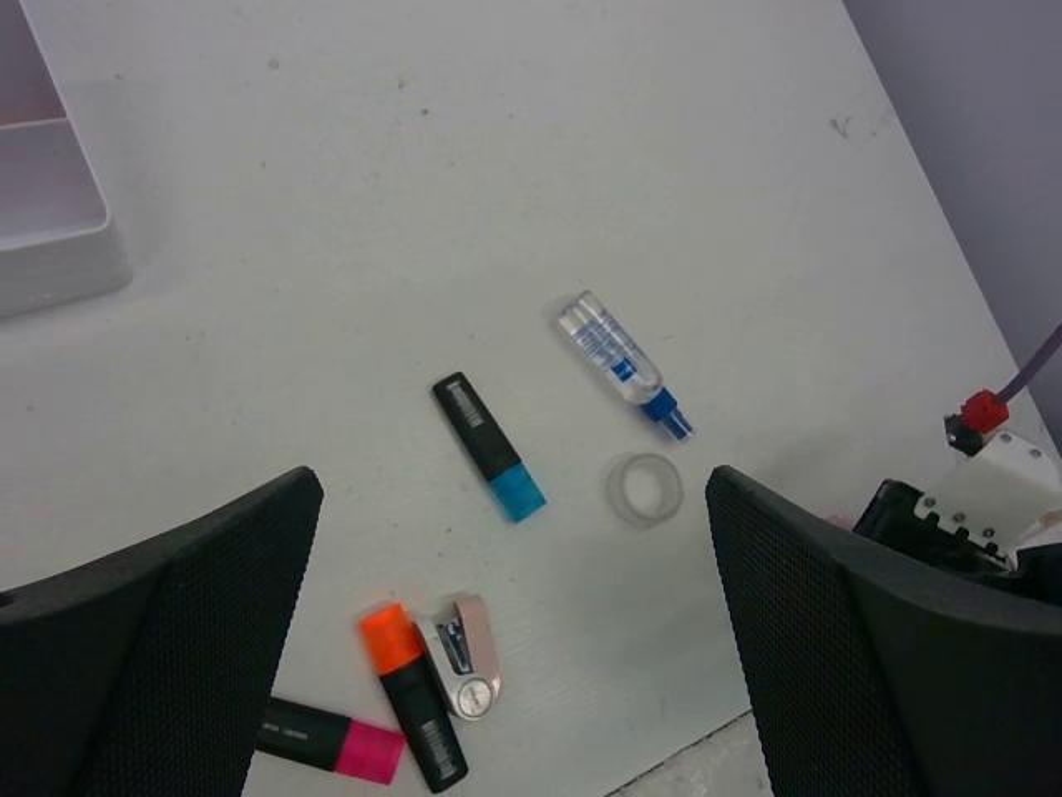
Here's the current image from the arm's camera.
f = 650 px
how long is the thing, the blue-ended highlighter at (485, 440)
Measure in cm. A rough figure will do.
around 10 centimeters
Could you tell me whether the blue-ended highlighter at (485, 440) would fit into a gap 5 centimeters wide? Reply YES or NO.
YES
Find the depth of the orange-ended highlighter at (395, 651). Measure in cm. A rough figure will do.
around 37 centimeters
